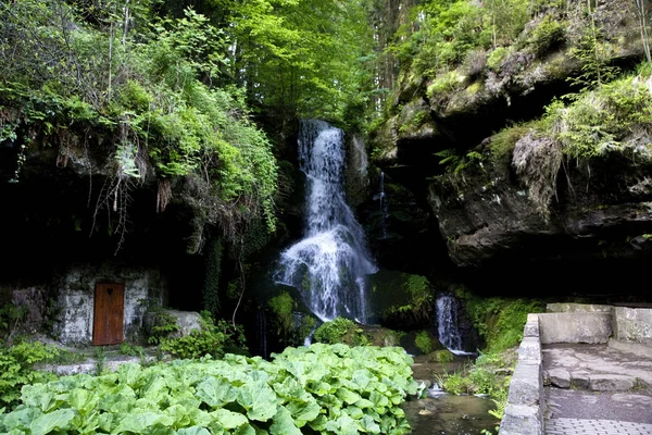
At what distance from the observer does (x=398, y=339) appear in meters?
11.6

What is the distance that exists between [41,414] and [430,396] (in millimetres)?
5879

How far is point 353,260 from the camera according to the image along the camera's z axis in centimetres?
1507

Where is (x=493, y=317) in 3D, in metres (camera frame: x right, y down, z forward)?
(4.60, 2.72, 11.88)

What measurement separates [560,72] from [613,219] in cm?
307

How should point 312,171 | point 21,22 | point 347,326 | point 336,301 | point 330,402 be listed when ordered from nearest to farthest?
1. point 330,402
2. point 21,22
3. point 347,326
4. point 336,301
5. point 312,171

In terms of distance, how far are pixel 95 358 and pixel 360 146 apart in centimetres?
1245

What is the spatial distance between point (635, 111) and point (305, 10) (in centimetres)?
1173

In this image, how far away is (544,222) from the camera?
368 inches

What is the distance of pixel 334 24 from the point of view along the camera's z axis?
658 inches

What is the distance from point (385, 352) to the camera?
823 cm

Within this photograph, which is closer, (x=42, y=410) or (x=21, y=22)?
(x=42, y=410)

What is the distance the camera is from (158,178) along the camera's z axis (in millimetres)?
7859

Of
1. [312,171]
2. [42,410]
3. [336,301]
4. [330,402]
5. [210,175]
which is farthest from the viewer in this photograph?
[312,171]

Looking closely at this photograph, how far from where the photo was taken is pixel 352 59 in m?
18.3

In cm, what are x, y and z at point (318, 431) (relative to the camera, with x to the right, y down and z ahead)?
(-7, 213, 433)

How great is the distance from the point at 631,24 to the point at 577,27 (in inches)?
35.4

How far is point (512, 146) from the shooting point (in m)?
9.22

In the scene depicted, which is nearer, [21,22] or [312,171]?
[21,22]

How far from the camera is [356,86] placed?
64.6 ft

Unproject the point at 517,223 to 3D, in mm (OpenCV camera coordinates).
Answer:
(4336, 135, 9805)

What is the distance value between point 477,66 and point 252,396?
28.9 ft

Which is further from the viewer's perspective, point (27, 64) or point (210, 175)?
point (210, 175)
